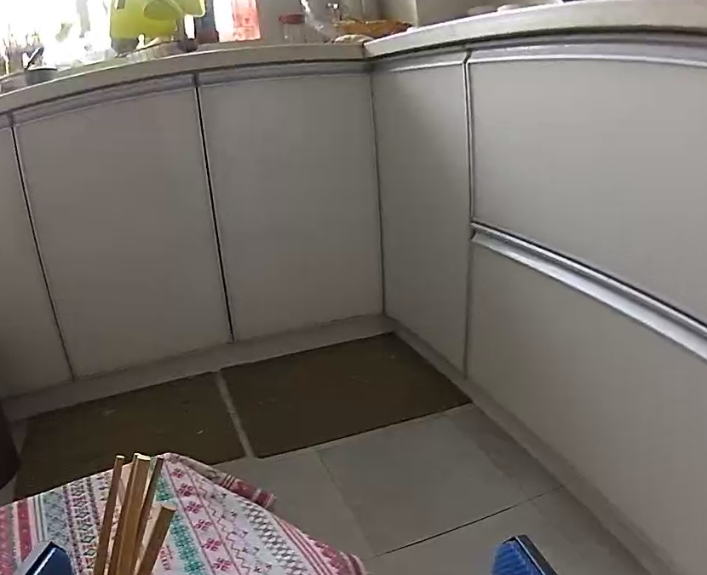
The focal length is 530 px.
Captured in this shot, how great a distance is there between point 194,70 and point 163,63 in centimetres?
6.7

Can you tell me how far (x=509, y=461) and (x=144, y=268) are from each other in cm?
85.8

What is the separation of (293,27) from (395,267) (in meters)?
0.874

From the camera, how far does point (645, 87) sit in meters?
0.528

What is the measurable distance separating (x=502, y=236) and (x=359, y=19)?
98.0 centimetres

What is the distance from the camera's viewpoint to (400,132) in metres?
1.111

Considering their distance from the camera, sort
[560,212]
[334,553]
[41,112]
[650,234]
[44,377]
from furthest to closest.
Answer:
[44,377] → [41,112] → [560,212] → [650,234] → [334,553]

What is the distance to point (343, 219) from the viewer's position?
1252 millimetres

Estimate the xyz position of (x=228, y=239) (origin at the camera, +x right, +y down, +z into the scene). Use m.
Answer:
(-0.276, -0.112, 1.160)

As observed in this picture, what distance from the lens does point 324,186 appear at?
3.973 feet

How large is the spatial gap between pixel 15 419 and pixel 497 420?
3.690ft

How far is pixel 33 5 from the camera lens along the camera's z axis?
4.157ft

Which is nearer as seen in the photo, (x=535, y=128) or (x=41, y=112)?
(x=535, y=128)

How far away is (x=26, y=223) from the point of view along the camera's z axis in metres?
0.957

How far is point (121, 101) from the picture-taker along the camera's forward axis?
0.976 meters

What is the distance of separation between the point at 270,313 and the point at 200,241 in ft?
0.825

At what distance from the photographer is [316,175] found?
119.5 cm

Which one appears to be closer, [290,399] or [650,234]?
[650,234]

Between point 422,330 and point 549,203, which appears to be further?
point 422,330

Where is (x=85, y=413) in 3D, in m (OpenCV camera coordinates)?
(-0.632, 0.280, 1.101)

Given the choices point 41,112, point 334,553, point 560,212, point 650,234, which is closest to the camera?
point 334,553

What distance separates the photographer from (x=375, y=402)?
3.674ft

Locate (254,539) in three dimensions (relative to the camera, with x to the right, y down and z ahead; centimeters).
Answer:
(-9.2, 23.6, 44.9)
